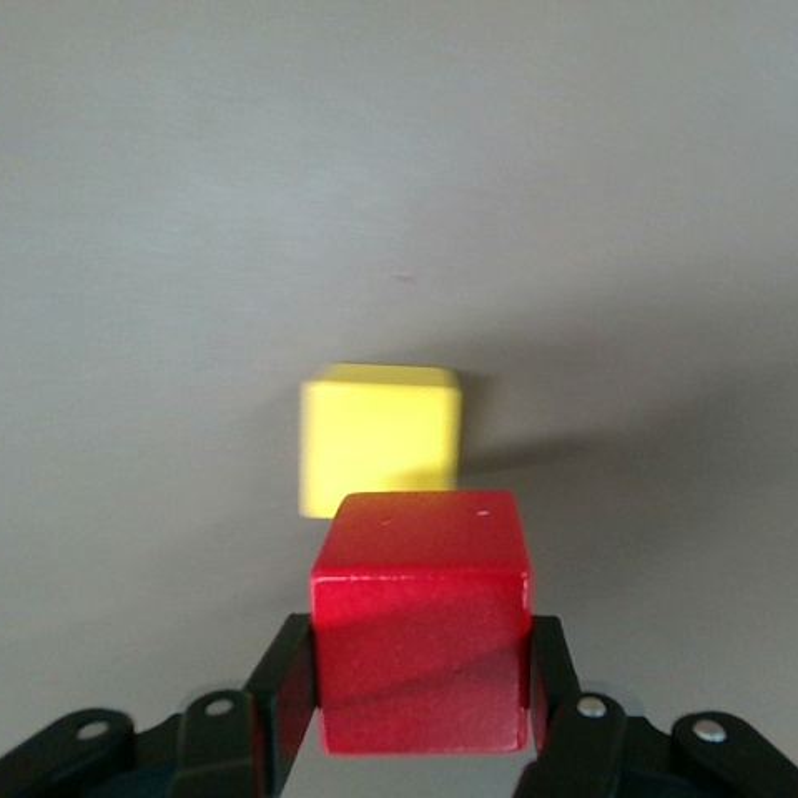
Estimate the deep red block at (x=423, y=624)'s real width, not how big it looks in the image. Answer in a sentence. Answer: My estimate is 50 millimeters.
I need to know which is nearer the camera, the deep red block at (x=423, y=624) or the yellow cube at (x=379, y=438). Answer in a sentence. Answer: I'd say the deep red block.
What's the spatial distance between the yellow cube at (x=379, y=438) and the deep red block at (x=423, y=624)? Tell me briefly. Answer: Just about 97 millimeters.
